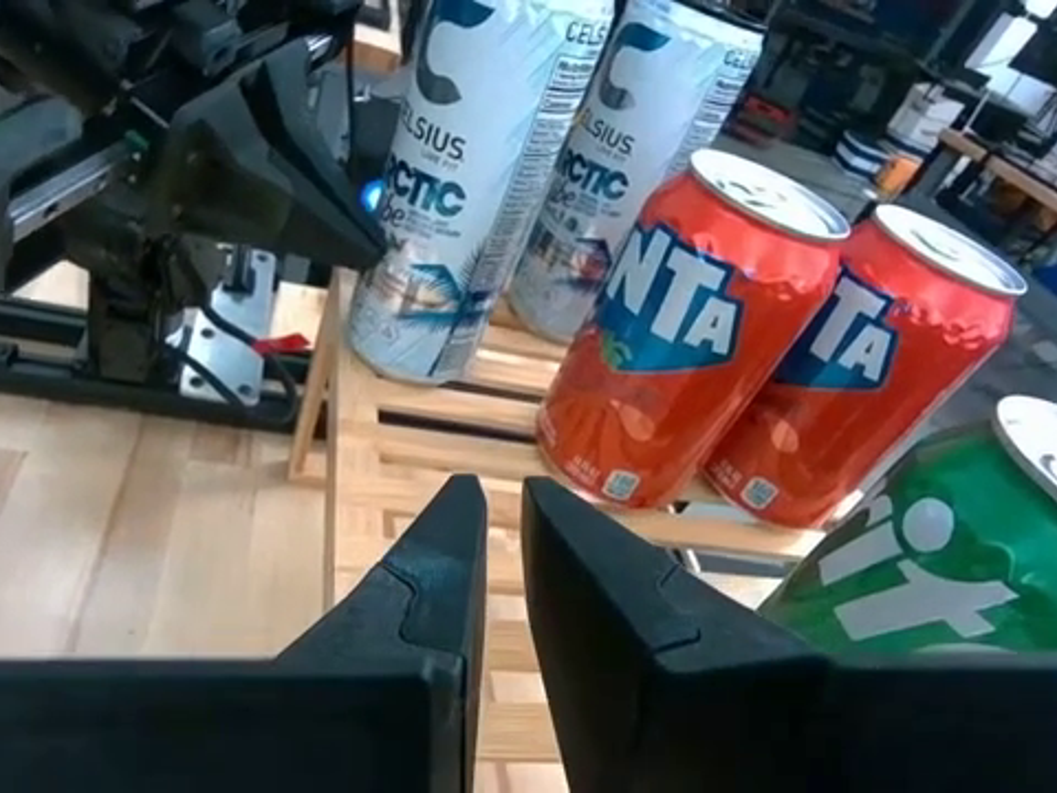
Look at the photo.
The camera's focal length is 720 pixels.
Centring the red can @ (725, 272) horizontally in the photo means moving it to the left.
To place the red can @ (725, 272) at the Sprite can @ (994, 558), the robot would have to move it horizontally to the right in the image.
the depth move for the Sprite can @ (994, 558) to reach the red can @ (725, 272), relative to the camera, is farther
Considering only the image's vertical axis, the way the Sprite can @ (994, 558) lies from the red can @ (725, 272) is down.
